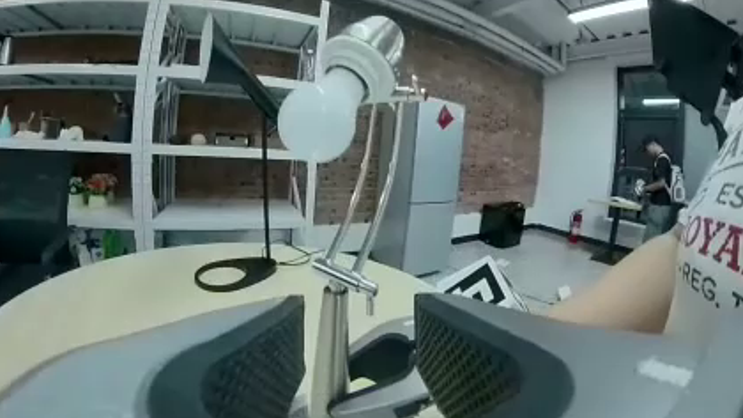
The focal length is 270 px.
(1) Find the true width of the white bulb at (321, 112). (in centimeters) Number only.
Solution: 4.2
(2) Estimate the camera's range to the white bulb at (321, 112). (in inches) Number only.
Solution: 5.9
